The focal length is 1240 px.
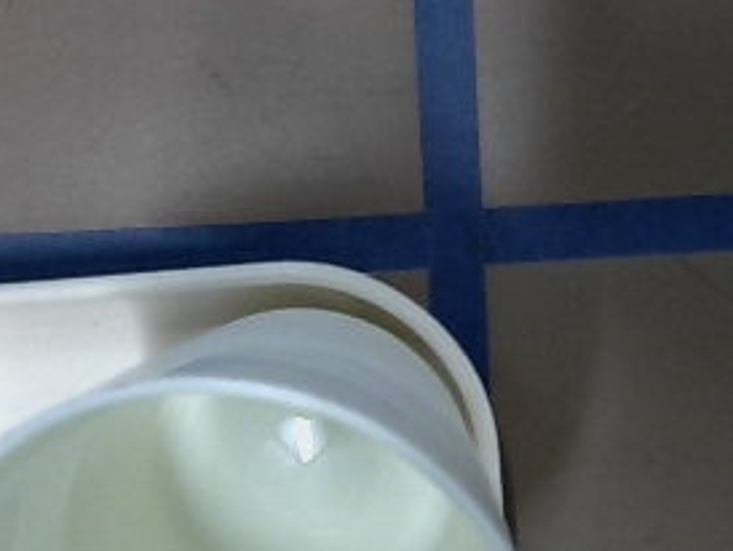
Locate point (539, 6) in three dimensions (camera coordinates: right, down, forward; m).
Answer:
(0.029, -0.045, 0.204)

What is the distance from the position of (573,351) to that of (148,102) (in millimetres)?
85

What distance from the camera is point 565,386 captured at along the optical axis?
0.712ft

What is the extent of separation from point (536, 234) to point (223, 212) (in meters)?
0.05

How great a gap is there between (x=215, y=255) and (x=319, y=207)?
0.02m

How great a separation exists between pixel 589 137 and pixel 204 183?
6.6 cm

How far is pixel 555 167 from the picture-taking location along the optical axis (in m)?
0.21

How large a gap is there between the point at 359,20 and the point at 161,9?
0.109 ft

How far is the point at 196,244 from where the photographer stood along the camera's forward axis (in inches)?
8.57

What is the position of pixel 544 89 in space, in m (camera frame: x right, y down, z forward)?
(0.030, -0.031, 0.207)

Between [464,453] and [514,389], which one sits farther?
[514,389]

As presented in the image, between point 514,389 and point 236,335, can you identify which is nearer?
point 236,335

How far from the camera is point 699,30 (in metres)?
0.20

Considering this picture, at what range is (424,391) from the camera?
0.642ft

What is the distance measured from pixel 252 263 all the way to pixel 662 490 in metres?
0.08

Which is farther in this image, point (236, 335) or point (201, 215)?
point (201, 215)

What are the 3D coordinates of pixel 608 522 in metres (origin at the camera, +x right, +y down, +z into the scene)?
(0.043, 0.044, 0.221)

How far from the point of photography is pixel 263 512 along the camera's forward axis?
224 millimetres

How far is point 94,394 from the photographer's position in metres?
0.14

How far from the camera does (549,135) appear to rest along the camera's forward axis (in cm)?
20.8

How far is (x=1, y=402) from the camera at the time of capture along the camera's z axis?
0.733 ft
